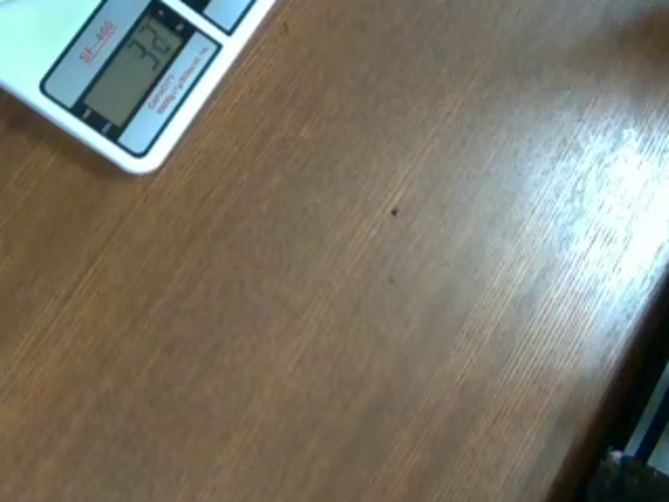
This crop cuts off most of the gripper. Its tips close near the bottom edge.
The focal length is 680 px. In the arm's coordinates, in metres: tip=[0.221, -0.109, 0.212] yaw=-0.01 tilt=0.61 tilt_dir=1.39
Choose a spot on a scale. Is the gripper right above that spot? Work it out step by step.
Scale: pixel (107, 32)
Going straight down, the gripper lands at: (224, 385)
Error right in the image ≈ -0.057 m
Error up in the image ≈ 0.159 m
Image right, in the arm's axes = (cos(yaw), sin(yaw)) = (cos(-0.01), sin(-0.01)) = (1.000, -0.010)
Image up, in the arm's axes = (-sin(yaw), cos(yaw)) = (0.010, 1.000)
Move = error right · image right + error up · image up = -0.057 · (1.000, -0.010) + 0.159 · (0.010, 1.000) = (-0.055, 0.160) m
New position = tip + move = (0.221, -0.109) + (-0.055, 0.160) = (0.166, 0.051) m
Distance to move = √((-0.055)² + 0.160²) = 0.169 m
Lined up (within 0.02 m)? 0.169 ≥ 0.02, so no
